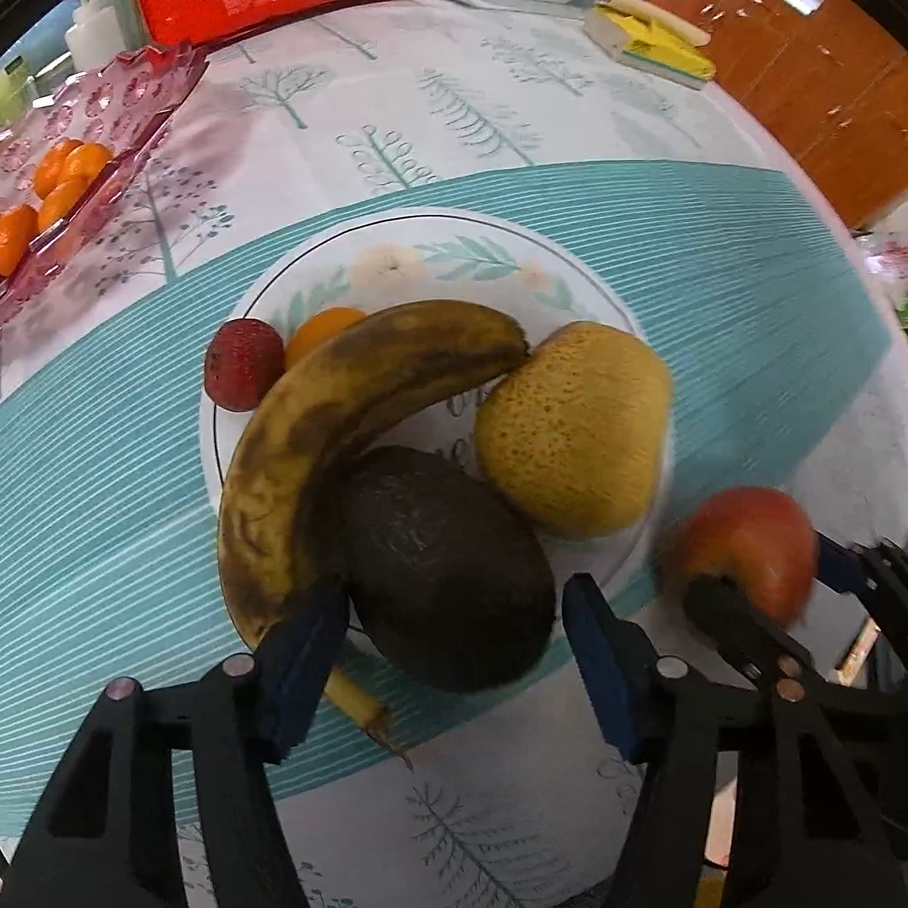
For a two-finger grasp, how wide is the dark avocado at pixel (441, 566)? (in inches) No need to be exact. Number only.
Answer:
2
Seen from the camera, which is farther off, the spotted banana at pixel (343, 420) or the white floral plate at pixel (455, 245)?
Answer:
white floral plate
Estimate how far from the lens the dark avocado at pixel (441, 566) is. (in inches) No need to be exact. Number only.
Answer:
4
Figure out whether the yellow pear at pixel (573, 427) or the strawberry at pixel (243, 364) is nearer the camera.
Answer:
yellow pear
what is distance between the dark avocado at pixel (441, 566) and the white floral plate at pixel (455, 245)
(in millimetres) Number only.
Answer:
153
